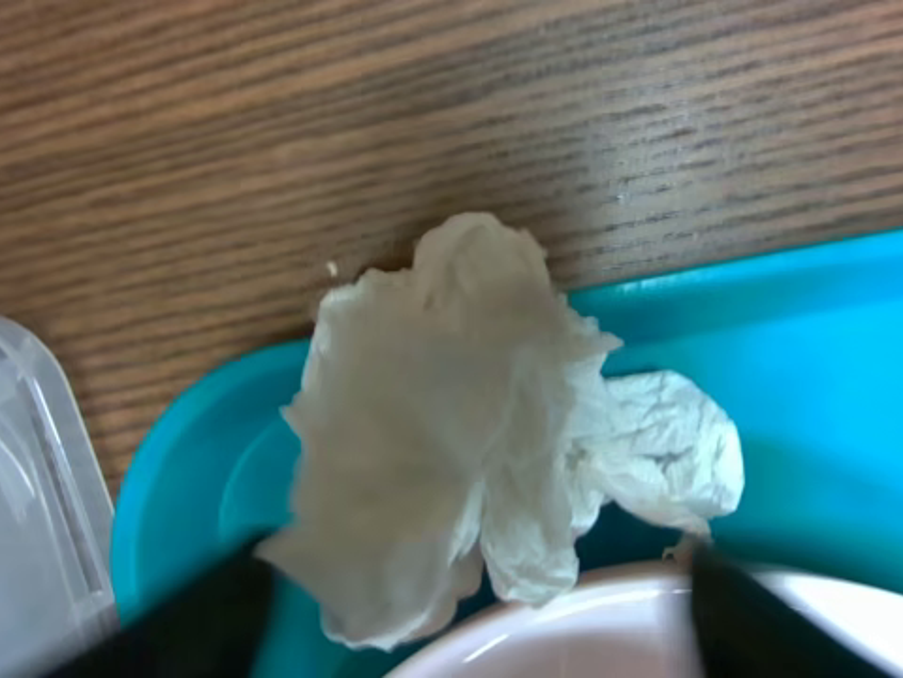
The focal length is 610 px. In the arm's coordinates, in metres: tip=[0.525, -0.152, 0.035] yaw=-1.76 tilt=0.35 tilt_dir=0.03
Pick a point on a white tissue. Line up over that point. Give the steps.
White tissue: pixel (475, 441)
Spot straight below the gripper: (485, 519)
Offset right in the picture ≈ -0.002 m
Offset up in the picture ≈ 0.014 m
Picture right, in the arm's axes = (cos(yaw), sin(yaw)) = (cos(-1.76), sin(-1.76)) = (-0.188, -0.982)
Picture up, in the arm's axes = (-sin(yaw), cos(yaw)) = (0.982, -0.188)
Move = offset right * picture right + offset up * picture up = -0.002 * (-0.188, -0.982) + 0.014 * (0.982, -0.188) = (0.014, -0.001) m
Goal = tip + move = (0.525, -0.152) + (0.014, -0.001) = (0.539, -0.153) m
Distance to move = sqrt(0.014^2 + (-0.001)^2) = 0.014 m
Lined up before moving (within 0.02 m)? 0.014 < 0.02, so yes
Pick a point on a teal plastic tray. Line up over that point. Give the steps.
Teal plastic tray: pixel (881, 349)
Spot straight below the gripper: (485, 519)
Offset right in the picture ≈ 0.079 m
Offset up in the picture ≈ 0.029 m
Picture right, in the arm's axes = (cos(yaw), sin(yaw)) = (cos(-1.76), sin(-1.76)) = (-0.188, -0.982)
Picture up, in the arm's axes = (-sin(yaw), cos(yaw)) = (0.982, -0.188)
Move = offset right * picture right + offset up * picture up = 0.079 * (-0.188, -0.982) + 0.029 * (0.982, -0.188) = (0.014, -0.083) m
Goal = tip + move = (0.525, -0.152) + (0.014, -0.083) = (0.539, -0.235) m
Distance to move = sqrt(0.014^2 + (-0.083)^2) = 0.084 m
Lined up before moving (within 0.02 m)? 0.084 >= 0.02, so no
